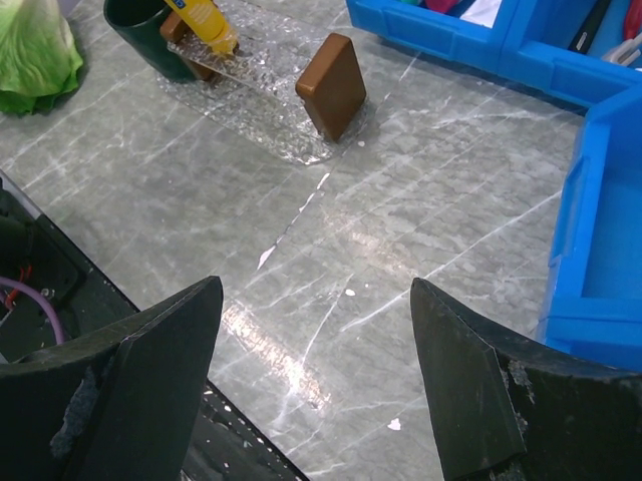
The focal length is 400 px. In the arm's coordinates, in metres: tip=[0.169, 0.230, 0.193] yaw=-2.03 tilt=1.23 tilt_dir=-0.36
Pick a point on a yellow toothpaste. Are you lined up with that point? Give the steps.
Yellow toothpaste: pixel (213, 19)
Where the gripper would land if lowered straight down: (390, 336)
Offset right in the picture ≈ -0.129 m
Offset up in the picture ≈ 0.272 m
Picture right, in the arm's axes = (cos(yaw), sin(yaw)) = (cos(-2.03), sin(-2.03)) = (-0.443, -0.896)
Picture up, in the arm's axes = (-sin(yaw), cos(yaw)) = (0.896, -0.443)
Move = offset right × picture right + offset up × picture up = -0.129 × (-0.443, -0.896) + 0.272 × (0.896, -0.443) = (0.301, -0.005) m
Target = tip + move = (0.169, 0.230) + (0.301, -0.005) = (0.470, 0.225) m
Length of the move = √(0.301² + (-0.005)²) = 0.301 m
Lined up (within 0.02 m)? 0.301 ≥ 0.02, so no
